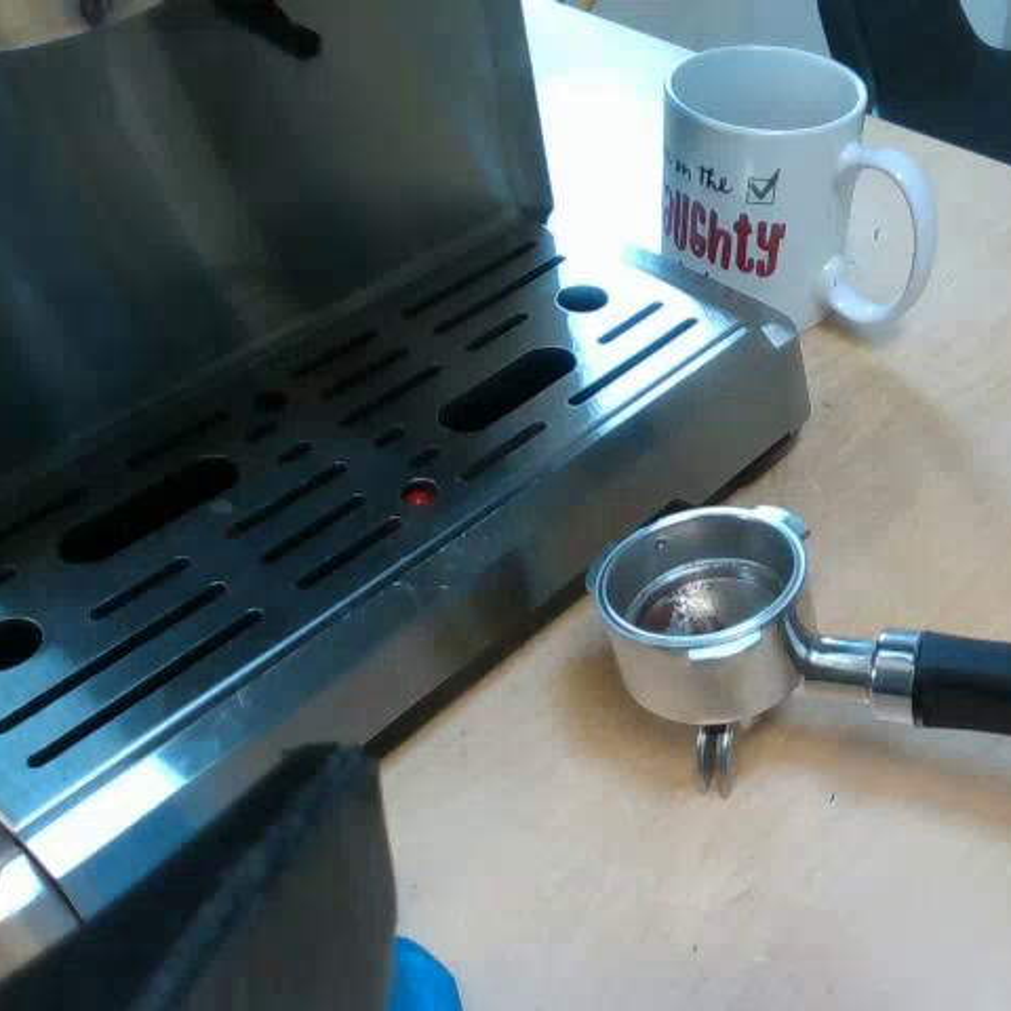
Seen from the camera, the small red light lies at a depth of three hundred eighty-seven millimetres.
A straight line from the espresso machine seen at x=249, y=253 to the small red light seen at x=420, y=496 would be one hundred one millimetres long.
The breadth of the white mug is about one hundred eight millimetres.
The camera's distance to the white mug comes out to four hundred ninety-six millimetres.
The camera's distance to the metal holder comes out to three hundred seventy-seven millimetres.
